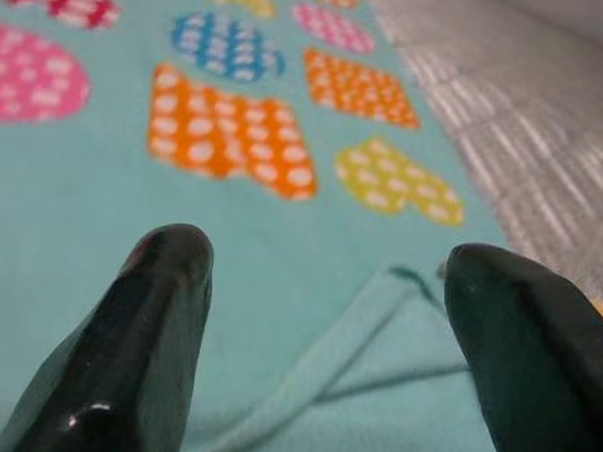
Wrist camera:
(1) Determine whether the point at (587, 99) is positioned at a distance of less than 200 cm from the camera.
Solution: yes
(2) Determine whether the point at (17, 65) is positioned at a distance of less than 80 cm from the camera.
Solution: yes
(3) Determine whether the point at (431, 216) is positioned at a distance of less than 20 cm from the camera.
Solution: no
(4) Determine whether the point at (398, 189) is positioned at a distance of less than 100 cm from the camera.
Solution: yes
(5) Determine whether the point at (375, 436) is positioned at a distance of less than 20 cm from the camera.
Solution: no
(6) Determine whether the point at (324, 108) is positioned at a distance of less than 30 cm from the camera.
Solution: no
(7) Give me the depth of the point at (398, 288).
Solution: about 33.6 cm
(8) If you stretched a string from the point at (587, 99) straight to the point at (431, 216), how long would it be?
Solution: about 74.0 cm
